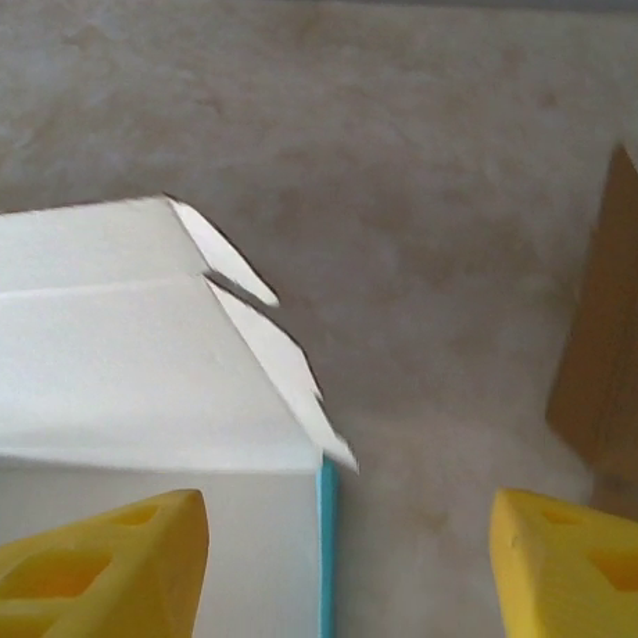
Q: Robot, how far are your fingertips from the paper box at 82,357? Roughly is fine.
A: Looks like 5 inches.
